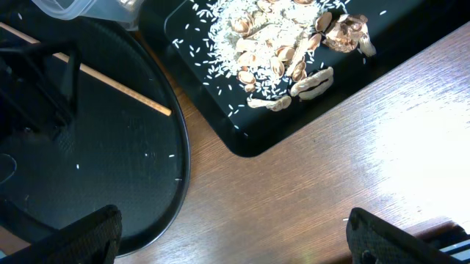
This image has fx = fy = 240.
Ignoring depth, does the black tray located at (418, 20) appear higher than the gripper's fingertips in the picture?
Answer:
yes
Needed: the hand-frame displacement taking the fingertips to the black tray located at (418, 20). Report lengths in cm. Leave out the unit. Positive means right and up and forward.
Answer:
+18.0, +7.4, +18.4
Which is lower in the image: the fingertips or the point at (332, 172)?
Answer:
the fingertips
